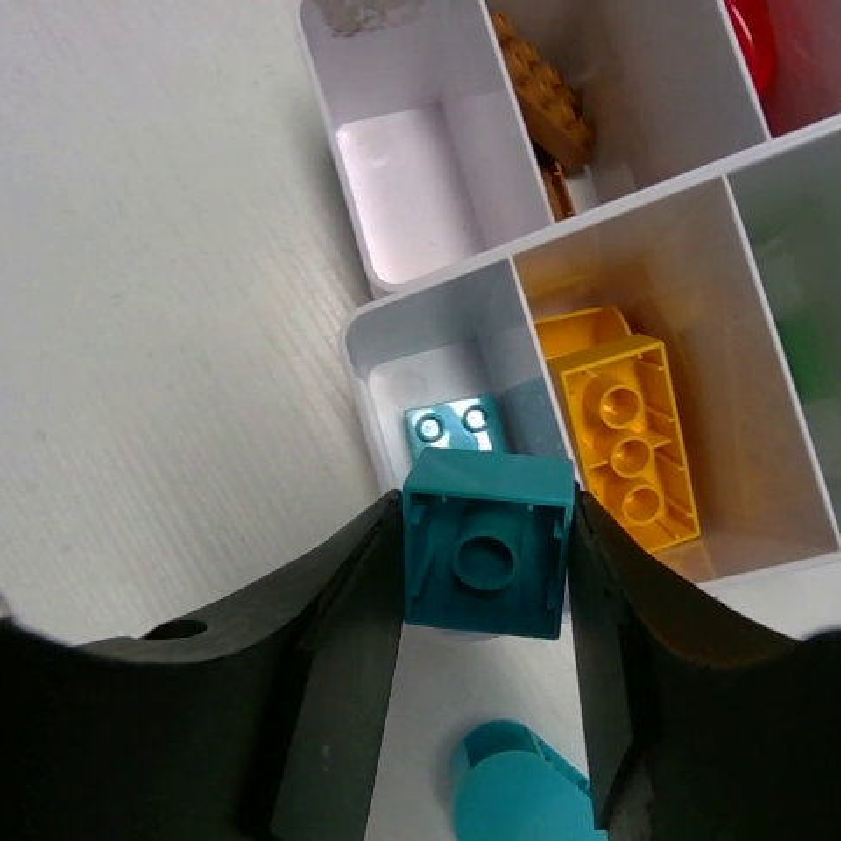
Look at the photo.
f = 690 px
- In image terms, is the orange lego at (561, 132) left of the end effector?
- No.
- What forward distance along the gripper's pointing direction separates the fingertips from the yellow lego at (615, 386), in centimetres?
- About 5.2 cm.
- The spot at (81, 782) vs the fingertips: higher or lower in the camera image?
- Lower.
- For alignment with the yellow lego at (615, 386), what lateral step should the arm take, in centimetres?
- Right: 3.4 cm.
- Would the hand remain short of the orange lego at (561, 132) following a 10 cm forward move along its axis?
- Yes.
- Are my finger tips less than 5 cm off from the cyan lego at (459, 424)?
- No.
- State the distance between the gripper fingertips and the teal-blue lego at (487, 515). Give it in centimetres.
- About 1.5 cm.
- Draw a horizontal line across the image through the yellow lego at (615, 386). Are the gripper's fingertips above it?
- No.
